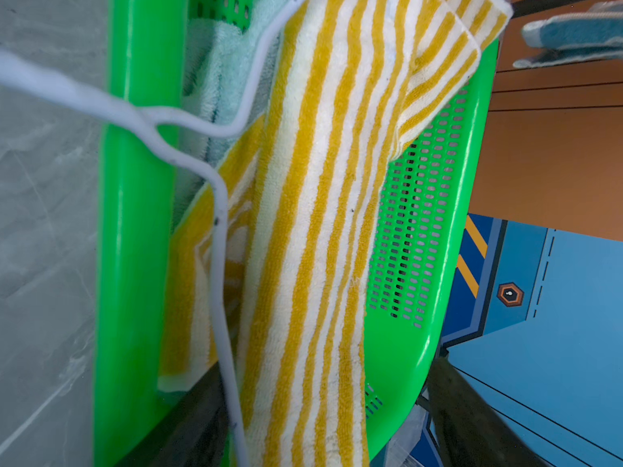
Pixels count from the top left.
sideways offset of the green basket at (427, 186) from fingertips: Right: 9.1 cm.
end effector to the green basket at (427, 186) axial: 18.9 cm.
